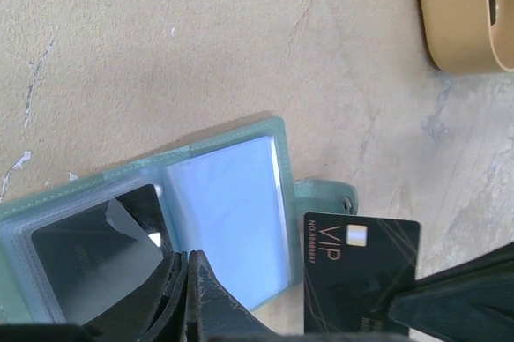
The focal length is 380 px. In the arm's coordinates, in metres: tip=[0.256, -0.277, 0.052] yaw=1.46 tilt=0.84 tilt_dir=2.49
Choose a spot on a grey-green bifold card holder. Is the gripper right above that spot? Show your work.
Grey-green bifold card holder: pixel (68, 245)
Spot straight below the gripper: (160, 244)
Error right in the picture ≈ -0.039 m
Error up in the picture ≈ 0.004 m
Picture right, in the arm's axes = (cos(yaw), sin(yaw)) = (cos(1.46), sin(1.46)) = (0.111, 0.994)
Picture up, in the arm's axes = (-sin(yaw), cos(yaw)) = (-0.994, 0.111)
Move = error right * picture right + error up * picture up = -0.039 * (0.111, 0.994) + 0.004 * (-0.994, 0.111) = (-0.008, -0.038) m
New position = tip + move = (0.256, -0.277) + (-0.008, -0.038) = (0.248, -0.315) m
Length of the move = sqrt((-0.008)^2 + (-0.038)^2) = 0.039 m
Lined up (within 0.02 m)? 0.039 >= 0.02, so no
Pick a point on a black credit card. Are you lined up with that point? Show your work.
Black credit card: pixel (359, 249)
Spot straight below the gripper: (160, 244)
Error right in the picture ≈ 0.090 m
Error up in the picture ≈ -0.006 m
Picture right, in the arm's axes = (cos(yaw), sin(yaw)) = (cos(1.46), sin(1.46)) = (0.111, 0.994)
Picture up, in the arm's axes = (-sin(yaw), cos(yaw)) = (-0.994, 0.111)
Move = error right * picture right + error up * picture up = 0.090 * (0.111, 0.994) + (-0.006) * (-0.994, 0.111) = (0.016, 0.089) m
New position = tip + move = (0.256, -0.277) + (0.016, 0.089) = (0.272, -0.188) m
Length of the move = sqrt(0.016^2 + 0.089^2) = 0.090 m
Lined up (within 0.02 m)? 0.090 >= 0.02, so no
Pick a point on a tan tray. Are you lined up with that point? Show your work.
Tan tray: pixel (475, 47)
Spot straight below the gripper: (160, 244)
Error right in the picture ≈ 0.205 m
Error up in the picture ≈ 0.107 m
Picture right, in the arm's axes = (cos(yaw), sin(yaw)) = (cos(1.46), sin(1.46)) = (0.111, 0.994)
Picture up, in the arm's axes = (-sin(yaw), cos(yaw)) = (-0.994, 0.111)
Move = error right * picture right + error up * picture up = 0.205 * (0.111, 0.994) + 0.107 * (-0.994, 0.111) = (-0.084, 0.216) m
New position = tip + move = (0.256, -0.277) + (-0.084, 0.216) = (0.172, -0.061) m
Length of the move = sqrt((-0.084)^2 + 0.216^2) = 0.232 m
Lined up (within 0.02 m)? 0.232 >= 0.02, so no
